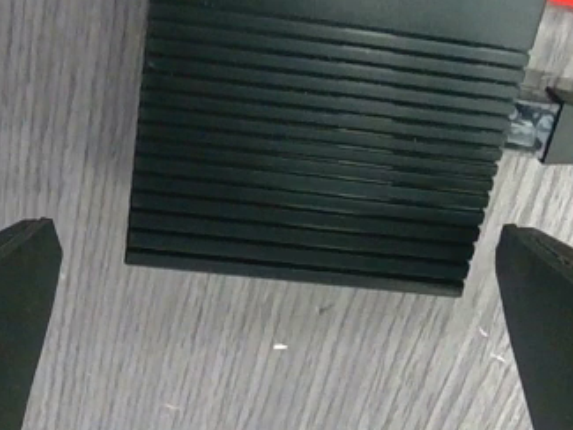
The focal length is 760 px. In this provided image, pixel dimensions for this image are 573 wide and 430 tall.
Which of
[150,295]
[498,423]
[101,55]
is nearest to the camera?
[101,55]

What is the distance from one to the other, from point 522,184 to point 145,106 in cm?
8.8

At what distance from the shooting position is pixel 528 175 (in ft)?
0.554

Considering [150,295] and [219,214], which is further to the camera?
[150,295]

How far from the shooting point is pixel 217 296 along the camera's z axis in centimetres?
18.0

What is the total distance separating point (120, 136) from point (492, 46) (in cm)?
7.7

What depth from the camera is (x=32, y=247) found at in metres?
0.134

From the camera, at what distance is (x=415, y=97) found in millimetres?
129

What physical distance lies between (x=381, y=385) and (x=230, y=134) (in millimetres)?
94

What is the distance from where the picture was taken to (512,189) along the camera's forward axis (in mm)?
170

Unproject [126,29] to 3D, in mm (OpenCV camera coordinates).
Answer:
(-31, -36, 146)

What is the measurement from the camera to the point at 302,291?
181mm

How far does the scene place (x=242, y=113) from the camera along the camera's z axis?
12.9 cm

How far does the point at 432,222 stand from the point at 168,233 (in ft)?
0.159

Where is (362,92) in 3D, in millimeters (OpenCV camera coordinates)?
(13, -21, 128)

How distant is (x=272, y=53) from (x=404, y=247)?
0.045 metres

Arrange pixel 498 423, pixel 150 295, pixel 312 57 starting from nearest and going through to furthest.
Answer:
pixel 312 57
pixel 150 295
pixel 498 423

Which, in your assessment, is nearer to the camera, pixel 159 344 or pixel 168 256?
pixel 168 256

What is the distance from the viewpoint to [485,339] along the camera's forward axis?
0.629 feet

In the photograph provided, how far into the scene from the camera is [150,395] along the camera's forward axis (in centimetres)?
19.4

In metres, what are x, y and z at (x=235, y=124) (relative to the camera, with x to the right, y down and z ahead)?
(-0.009, -0.016, 0.129)

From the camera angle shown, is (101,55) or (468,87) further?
(101,55)
